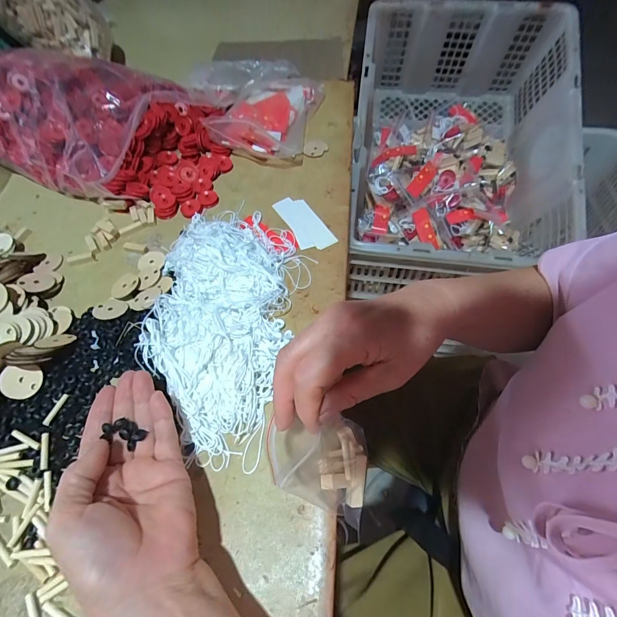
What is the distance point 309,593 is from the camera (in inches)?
9.54

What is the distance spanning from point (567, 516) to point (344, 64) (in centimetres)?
77.2

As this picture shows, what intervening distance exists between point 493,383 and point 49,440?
0.479 metres

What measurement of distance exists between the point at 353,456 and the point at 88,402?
0.255 metres

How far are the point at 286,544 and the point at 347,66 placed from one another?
793 mm

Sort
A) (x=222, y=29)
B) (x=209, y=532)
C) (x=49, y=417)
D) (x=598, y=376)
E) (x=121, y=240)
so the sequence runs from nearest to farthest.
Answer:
1. (x=598, y=376)
2. (x=209, y=532)
3. (x=49, y=417)
4. (x=121, y=240)
5. (x=222, y=29)

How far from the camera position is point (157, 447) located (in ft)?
0.862

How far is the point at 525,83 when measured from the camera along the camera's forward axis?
65.0 centimetres

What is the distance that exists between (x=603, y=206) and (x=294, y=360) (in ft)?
2.800

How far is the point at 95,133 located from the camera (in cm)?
46.3

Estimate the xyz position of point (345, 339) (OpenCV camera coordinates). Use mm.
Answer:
(22, 19, 207)

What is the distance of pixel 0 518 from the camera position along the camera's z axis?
0.276 metres

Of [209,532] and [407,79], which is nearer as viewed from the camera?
[209,532]

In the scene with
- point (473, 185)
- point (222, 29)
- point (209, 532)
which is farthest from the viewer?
point (222, 29)

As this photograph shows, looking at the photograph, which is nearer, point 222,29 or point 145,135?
point 145,135

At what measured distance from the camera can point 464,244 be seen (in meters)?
0.634

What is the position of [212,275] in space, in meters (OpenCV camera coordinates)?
(-0.102, -0.035, 0.363)

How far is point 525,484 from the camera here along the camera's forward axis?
0.257 meters

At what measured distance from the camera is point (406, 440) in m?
0.462

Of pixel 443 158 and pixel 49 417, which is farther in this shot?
pixel 443 158

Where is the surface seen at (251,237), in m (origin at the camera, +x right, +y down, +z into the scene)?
(-0.068, -0.085, 0.405)

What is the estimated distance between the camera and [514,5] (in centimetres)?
52.4

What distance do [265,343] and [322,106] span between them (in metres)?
0.427
